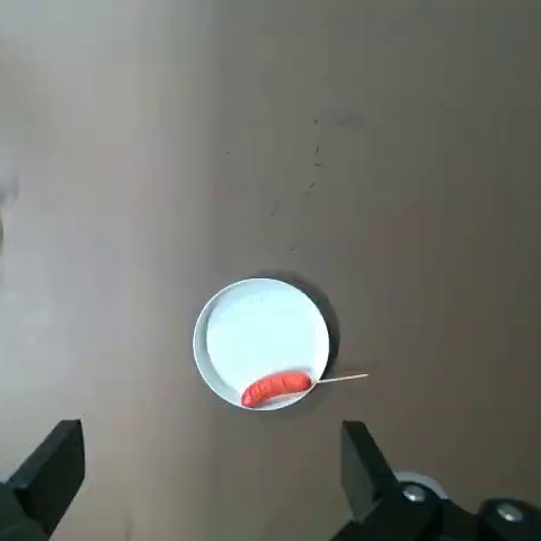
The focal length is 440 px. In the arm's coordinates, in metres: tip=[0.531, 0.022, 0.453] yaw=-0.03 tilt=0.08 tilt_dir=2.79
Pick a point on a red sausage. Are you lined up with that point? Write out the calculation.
Red sausage: at (274, 386)
Going straight down, the gripper lands at: (259, 283)
Gap right in the picture ≈ 0.019 m
Gap up in the picture ≈ -0.137 m
Picture right, in the arm's axes = (cos(yaw), sin(yaw)) = (cos(-0.03), sin(-0.03)) = (1.000, -0.030)
Picture up, in the arm's axes = (-sin(yaw), cos(yaw)) = (0.030, 1.000)
Move = gap right × picture right + gap up × picture up = 0.019 × (1.000, -0.030) + (-0.137) × (0.030, 1.000) = (0.015, -0.138) m
Target = tip + move = (0.531, 0.022) + (0.015, -0.138) = (0.546, -0.116) m
Length of the move = √(0.015² + (-0.138)²) = 0.139 m
Lined up (within 0.02 m)? 0.139 ≥ 0.02, so no
